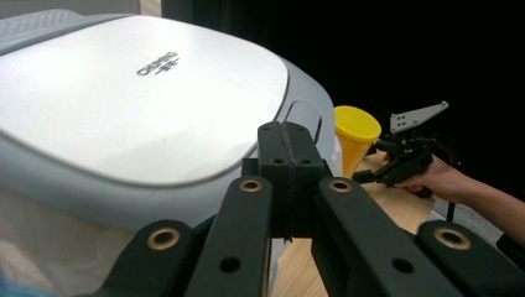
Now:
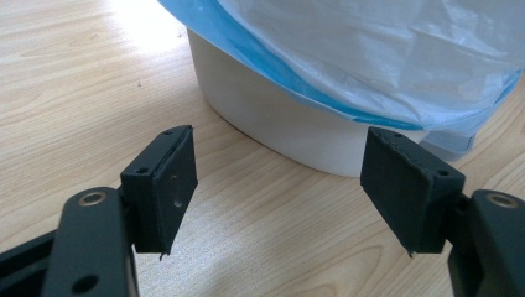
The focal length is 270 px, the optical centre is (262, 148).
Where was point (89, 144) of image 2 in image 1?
out of view
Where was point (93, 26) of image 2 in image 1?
out of view
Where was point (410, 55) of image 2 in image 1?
out of view
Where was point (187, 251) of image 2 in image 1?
out of view
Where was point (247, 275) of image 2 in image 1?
out of view
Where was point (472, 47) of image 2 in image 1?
out of view
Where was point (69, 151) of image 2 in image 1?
out of view
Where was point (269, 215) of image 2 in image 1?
out of view
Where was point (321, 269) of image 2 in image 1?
out of view
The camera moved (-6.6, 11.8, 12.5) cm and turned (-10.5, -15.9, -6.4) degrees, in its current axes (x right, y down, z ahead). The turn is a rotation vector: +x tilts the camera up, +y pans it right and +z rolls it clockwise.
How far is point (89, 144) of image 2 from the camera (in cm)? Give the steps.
Same point in image 1: out of view, so can't triangulate
Depth by eye ≈ 19.2 cm
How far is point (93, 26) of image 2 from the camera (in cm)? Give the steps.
Same point in image 1: out of view, so can't triangulate
Depth by eye ≈ 27.3 cm
